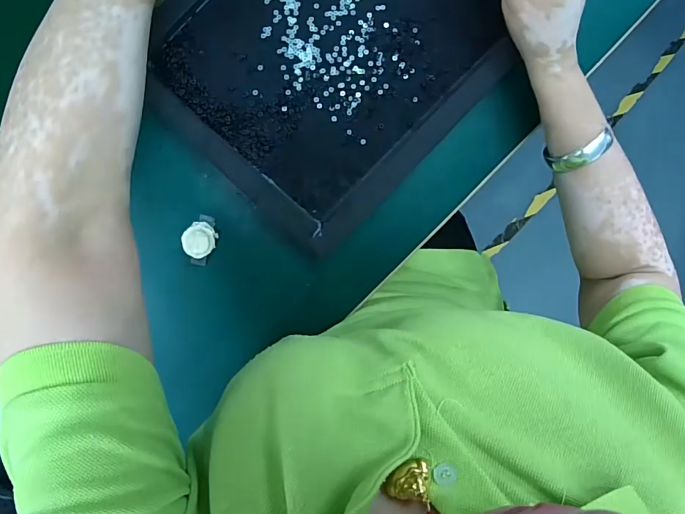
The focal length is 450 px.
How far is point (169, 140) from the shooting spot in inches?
12.08

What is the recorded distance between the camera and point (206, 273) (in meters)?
0.349

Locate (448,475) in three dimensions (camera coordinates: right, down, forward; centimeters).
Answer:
(5.1, 10.6, 19.6)

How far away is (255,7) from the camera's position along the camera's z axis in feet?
0.942

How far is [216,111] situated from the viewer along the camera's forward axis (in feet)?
0.987

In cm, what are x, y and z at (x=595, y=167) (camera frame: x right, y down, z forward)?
(19.0, -6.9, 29.6)

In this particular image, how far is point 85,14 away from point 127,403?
180mm

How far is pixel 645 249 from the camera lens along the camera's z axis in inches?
11.73

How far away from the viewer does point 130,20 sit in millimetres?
184

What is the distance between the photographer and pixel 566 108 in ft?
0.928

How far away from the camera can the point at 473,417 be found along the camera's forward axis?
211 millimetres

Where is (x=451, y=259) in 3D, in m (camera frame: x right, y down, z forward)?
(0.117, 0.003, 0.475)

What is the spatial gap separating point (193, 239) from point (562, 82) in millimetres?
292

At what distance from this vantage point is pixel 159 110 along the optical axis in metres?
0.296
